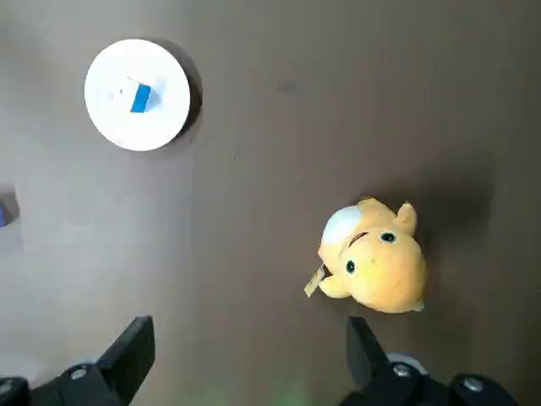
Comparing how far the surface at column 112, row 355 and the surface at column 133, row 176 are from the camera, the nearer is the surface at column 112, row 355.
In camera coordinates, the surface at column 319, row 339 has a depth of 65.3 cm.
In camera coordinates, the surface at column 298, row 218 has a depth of 61.1 cm.
